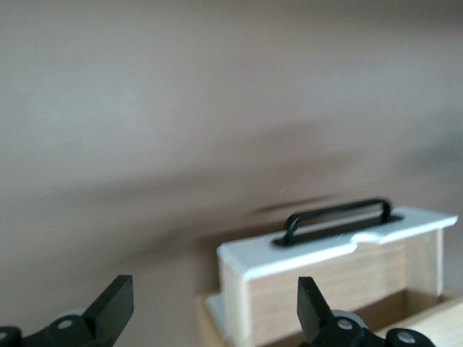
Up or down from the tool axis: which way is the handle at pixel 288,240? down
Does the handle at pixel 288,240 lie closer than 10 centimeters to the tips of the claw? no
